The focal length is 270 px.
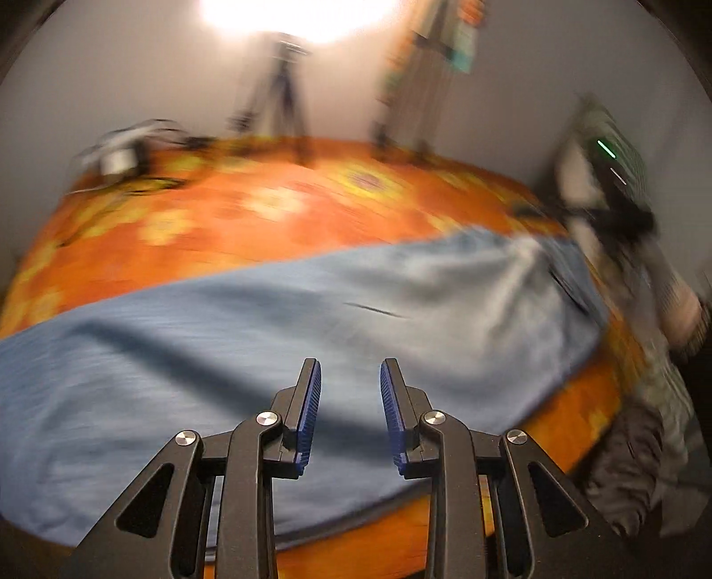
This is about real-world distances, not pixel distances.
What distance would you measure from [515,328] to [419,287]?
0.121m

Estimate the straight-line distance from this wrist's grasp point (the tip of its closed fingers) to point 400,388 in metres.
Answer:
0.039

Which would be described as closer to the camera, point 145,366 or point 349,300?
point 145,366

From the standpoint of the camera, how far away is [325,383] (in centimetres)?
18.4

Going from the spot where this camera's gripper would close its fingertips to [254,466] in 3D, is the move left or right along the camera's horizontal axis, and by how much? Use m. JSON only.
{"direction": "left", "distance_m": 0.024}

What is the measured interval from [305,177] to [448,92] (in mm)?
378

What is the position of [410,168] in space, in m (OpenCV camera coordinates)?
(0.112, -0.231, 0.463)

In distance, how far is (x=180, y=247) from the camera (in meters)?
0.242

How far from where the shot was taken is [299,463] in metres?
0.064

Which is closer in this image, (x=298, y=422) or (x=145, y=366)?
(x=298, y=422)

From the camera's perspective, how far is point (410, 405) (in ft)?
0.281

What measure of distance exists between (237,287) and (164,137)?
39.0 cm

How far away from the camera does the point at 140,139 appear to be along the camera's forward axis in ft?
0.985

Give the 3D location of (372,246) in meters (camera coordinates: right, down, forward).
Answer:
(0.022, -0.048, 0.280)

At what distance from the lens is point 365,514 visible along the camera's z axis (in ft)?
0.451

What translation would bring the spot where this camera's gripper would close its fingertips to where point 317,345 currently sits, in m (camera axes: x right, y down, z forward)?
(-0.025, 0.005, 0.074)

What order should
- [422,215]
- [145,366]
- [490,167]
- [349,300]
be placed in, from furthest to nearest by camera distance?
[490,167] > [422,215] > [349,300] > [145,366]

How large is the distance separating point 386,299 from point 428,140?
1.534 ft

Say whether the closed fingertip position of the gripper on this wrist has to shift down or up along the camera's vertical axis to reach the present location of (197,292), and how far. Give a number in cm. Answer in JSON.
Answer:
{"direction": "up", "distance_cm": 3.6}

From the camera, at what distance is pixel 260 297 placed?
8.72 inches

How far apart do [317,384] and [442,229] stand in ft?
1.021

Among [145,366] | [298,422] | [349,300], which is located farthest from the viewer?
[349,300]

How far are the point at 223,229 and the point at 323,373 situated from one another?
0.622 feet

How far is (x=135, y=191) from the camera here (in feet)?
0.938

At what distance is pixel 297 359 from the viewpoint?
195 millimetres

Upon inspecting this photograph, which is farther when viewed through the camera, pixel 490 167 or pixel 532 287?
pixel 490 167

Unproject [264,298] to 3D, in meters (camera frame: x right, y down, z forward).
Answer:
(-0.072, 0.004, 0.222)
